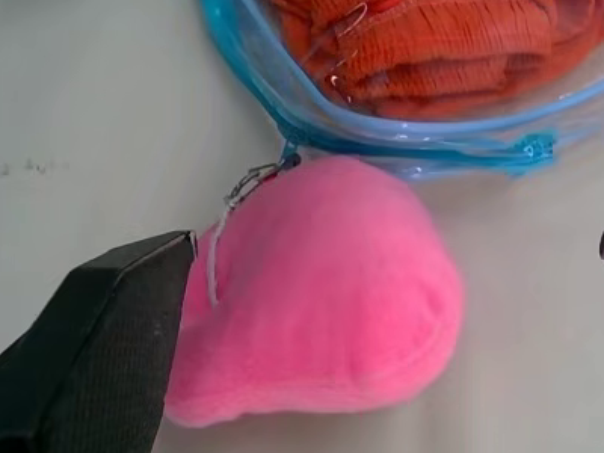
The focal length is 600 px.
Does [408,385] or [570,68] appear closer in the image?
[408,385]

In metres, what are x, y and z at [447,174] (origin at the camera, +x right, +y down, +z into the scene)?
(0.056, -0.020, 0.227)

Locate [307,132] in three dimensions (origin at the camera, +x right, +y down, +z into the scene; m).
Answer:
(0.002, -0.034, 0.215)

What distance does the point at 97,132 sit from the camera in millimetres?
266

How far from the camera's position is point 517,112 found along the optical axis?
22.8 centimetres

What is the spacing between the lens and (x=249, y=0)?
25.5cm

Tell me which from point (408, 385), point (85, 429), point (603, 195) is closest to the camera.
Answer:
point (85, 429)

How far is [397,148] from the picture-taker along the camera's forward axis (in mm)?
198

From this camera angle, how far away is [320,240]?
158 mm

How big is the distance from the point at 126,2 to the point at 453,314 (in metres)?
0.244

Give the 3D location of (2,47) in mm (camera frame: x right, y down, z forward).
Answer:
(-148, -89, 302)

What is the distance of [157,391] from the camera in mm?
86

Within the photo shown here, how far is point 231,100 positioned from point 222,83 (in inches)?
0.44

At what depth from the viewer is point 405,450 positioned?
0.606ft

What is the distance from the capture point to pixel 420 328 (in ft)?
0.471

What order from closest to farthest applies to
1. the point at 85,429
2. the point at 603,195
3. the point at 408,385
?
the point at 85,429 → the point at 408,385 → the point at 603,195

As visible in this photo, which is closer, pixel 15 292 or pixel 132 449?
pixel 132 449

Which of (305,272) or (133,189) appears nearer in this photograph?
(305,272)

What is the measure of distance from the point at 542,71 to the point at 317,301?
0.479ft

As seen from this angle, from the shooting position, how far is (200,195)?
0.241 m

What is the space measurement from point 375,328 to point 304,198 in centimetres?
4.5

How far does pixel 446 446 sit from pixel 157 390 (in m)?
0.125

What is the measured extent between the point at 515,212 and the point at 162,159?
14.4cm
